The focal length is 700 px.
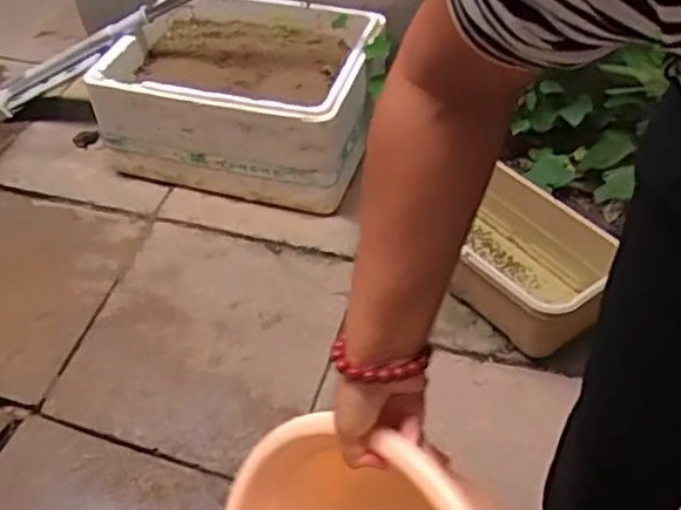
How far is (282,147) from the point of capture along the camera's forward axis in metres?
1.438

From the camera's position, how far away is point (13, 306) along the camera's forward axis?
1.436 meters

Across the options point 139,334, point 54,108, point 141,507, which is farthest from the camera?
point 54,108

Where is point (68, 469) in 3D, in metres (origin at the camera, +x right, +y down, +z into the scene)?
(-0.477, 0.377, 1.202)

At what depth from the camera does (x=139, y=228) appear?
1584 millimetres

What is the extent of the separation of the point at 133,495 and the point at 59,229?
71.0 cm

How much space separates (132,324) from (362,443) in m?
0.965

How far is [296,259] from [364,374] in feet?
3.211

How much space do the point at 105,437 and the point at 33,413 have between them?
0.163 meters

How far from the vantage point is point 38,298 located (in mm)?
1442

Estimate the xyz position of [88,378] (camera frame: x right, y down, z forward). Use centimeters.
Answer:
(-48.6, 23.8, 132.5)

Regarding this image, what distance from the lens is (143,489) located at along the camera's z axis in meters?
1.174

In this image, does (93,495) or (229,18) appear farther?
(229,18)

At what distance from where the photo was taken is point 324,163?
145.8 cm

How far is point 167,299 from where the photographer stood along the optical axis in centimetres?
145.2

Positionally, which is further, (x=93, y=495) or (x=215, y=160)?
(x=215, y=160)

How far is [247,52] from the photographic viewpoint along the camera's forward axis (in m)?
1.651

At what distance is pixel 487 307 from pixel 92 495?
76.2 cm

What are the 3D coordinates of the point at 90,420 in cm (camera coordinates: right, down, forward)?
(-46.1, 30.5, 126.6)

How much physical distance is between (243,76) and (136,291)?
21.85 inches

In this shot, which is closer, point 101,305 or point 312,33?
point 101,305

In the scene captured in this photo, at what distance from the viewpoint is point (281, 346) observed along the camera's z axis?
1346 millimetres

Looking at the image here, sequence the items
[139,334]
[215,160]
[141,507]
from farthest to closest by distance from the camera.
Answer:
1. [215,160]
2. [139,334]
3. [141,507]
